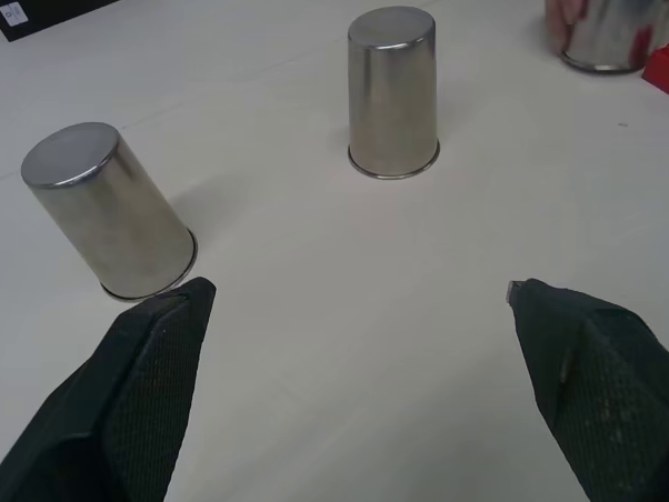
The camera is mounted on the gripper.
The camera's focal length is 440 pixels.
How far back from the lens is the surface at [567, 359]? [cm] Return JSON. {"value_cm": 7.7}
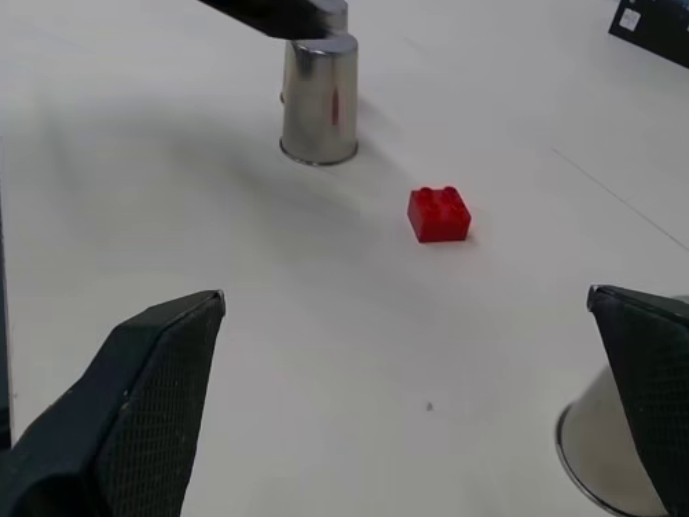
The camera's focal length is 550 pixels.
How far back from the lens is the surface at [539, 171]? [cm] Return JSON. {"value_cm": 40.4}
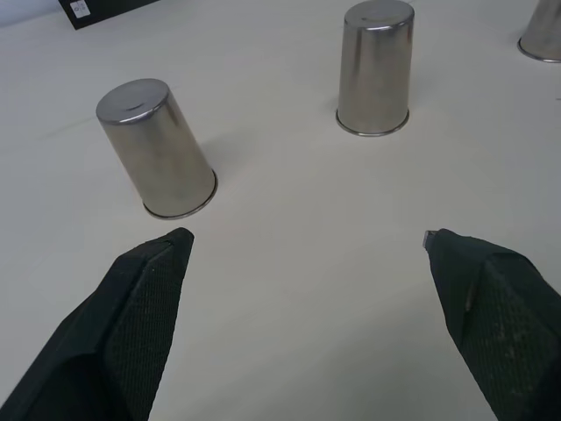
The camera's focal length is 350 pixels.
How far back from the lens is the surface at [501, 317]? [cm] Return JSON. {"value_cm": 6.6}
